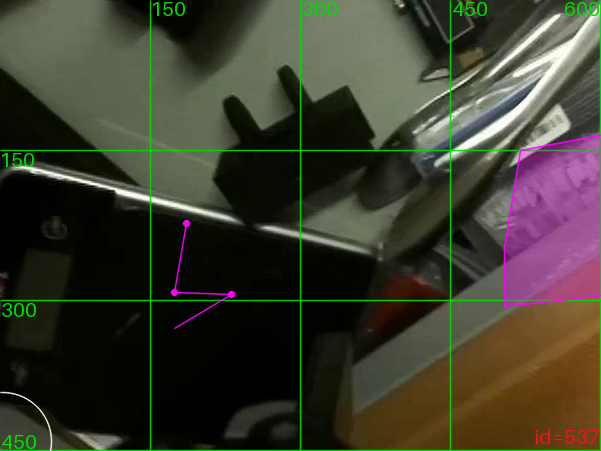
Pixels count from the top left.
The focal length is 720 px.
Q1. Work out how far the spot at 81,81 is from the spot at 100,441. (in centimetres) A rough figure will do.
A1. 22

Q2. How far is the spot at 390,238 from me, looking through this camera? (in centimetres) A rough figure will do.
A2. 36

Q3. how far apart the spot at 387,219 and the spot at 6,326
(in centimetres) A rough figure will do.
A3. 21

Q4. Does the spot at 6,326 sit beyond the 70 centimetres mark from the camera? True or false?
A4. False

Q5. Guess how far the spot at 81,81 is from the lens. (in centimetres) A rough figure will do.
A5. 38

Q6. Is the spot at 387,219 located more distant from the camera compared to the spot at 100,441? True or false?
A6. False

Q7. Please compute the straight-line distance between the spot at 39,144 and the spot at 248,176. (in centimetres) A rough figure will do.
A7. 10

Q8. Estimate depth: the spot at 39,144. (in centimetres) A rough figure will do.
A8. 37

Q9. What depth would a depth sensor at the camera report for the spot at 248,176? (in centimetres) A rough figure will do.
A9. 36

